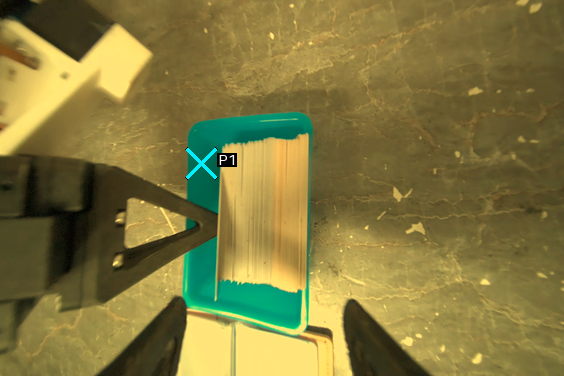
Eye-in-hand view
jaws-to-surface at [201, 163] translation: 4.8 cm to the left / 3.0 cm up / 9.5 cm forward
